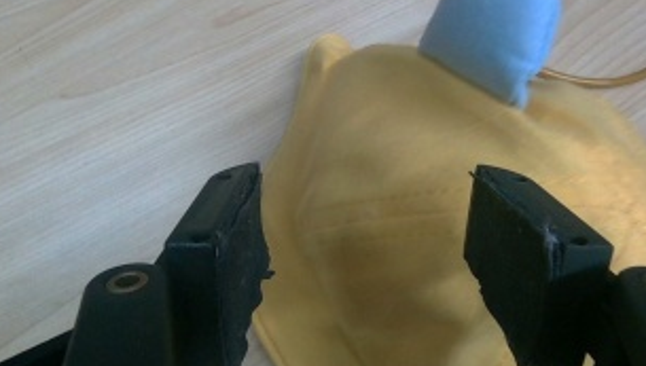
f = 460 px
point (640, 316) z distance from camera	6 cm
est. distance point (68, 273) to point (102, 147)	7 cm
point (142, 187) z distance from camera	23 cm
camera-to-point (295, 41) distance	26 cm
